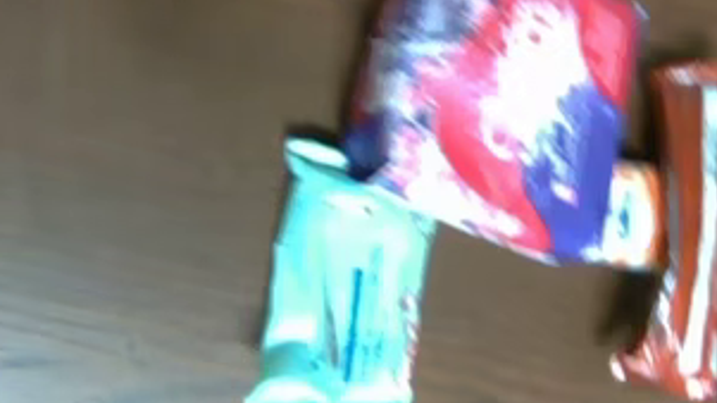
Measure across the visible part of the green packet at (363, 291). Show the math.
Actual span: about 6.7 cm
Opposite edges: (272, 277), (418, 300)
Span in pixels = sqrt((418 - 272)^2 + (300 - 277)^2) = 148 px
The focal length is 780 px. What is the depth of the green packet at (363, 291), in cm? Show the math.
Distance from the camera = focal length * actual span / span in pixels = 780 * 6.7 / 148 = 35.3 cm
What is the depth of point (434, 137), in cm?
32.3
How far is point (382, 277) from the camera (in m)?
0.346
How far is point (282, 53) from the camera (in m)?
0.376
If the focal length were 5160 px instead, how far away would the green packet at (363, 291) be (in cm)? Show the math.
Distance from the camera = focal length * actual span / span in pixels = 5160 * 6.7 / 148 = 233.6 cm
